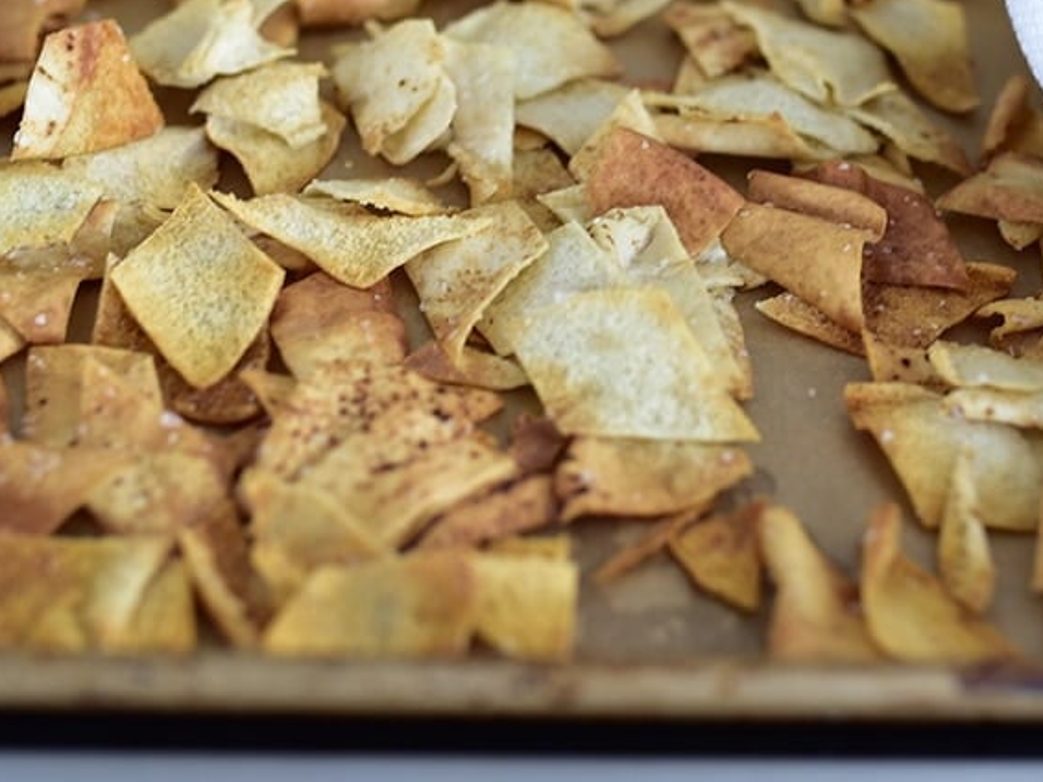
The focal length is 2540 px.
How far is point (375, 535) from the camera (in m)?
0.535
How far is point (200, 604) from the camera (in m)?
0.528
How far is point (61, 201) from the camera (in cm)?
60.8
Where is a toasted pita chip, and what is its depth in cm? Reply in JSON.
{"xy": [346, 233], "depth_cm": 60.2}
